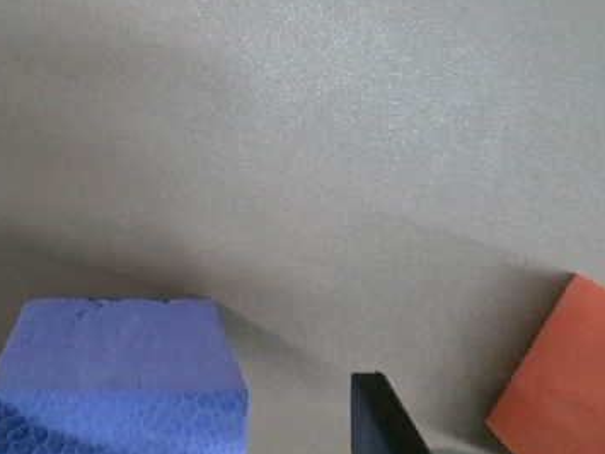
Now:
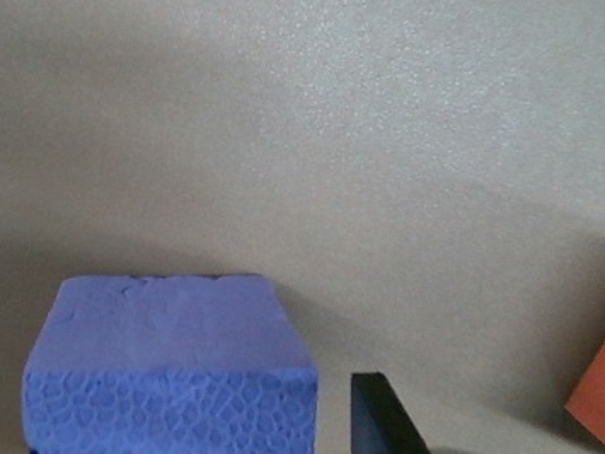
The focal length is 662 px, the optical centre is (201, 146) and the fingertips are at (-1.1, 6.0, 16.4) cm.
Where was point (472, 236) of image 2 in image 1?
[403, 265]
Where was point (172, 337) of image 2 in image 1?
[121, 359]
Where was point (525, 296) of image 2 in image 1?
[450, 320]
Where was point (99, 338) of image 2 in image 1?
[55, 360]
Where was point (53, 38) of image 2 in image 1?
[28, 44]
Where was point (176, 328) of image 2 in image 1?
[125, 350]
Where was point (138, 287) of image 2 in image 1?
[94, 310]
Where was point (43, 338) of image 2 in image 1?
[3, 360]
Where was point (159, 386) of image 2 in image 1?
[107, 405]
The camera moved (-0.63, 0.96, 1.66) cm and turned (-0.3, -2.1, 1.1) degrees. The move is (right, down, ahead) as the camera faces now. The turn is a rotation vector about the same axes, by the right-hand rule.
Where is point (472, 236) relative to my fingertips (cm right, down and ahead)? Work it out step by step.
Match in image 1: (403, 265)
Lens distortion: small
Corrected for the turn = (403, 265) rotated by (0.3, 2.1, -1.1) degrees = (432, 259)
Disparity in x = 432 - 472 = -40 px
Pixels from centre = 432 - 201 = 231 px
Depth = (focal length * move right - pixels from centre * move ahead) / disparity = (662 * (-0.63) - 231 * 1.66) / (-40) = (-417.06 - 383.46) / (-40) = -800.52 / (-40) = 20.0 cm
Right of the camera = (x - centre x) * depth / focal length = (472 - 201) * 20.0 / 662 = 8.2 cm
Down from the camera = (y - centre y) * depth / focal length = (236 - 146) * 20.0 / 662 = 2.7 cm
From the fingertips = (right, down, depth) - fingertips = (8.2, 2.7, 20.0) - (-1.1, 6.0, 16.4) = (9.3, -3.3, 3.6) cm
If I closed now, would that point be between the fingertips? no
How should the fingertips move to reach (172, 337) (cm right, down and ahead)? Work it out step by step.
Match in image 1: (121, 359)
Lens distortion: small
Corrected for the turn = (121, 359) rotated by (0.3, 2.1, -1.1) degrees = (150, 356)
Disparity in x = 150 - 172 = -22 px
Pixels from centre = 150 - 201 = -51 px
Depth = (focal length * move right - pixels from centre * move ahead) / disparity = (662 * (-0.63) - (-51) * 1.66) / (-22) = (-417.06 - (-84.66)) / (-22) = -332.4 / (-22) = 15.1 cm
Right of the camera = (x - centre x) * depth / focal length = (172 - 201) * 15.1 / 662 = -0.7 cm
Down from the camera = (y - centre y) * depth / focal length = (337 - 146) * 15.1 / 662 = 4.4 cm
From the fingertips = (right, down, depth) - fingertips = (-0.7, 4.4, 15.1) - (-1.1, 6.0, 16.4) = (0.4, -1.6, -1.3) cm
If I closed now, would that point be between the fingertips? maybe
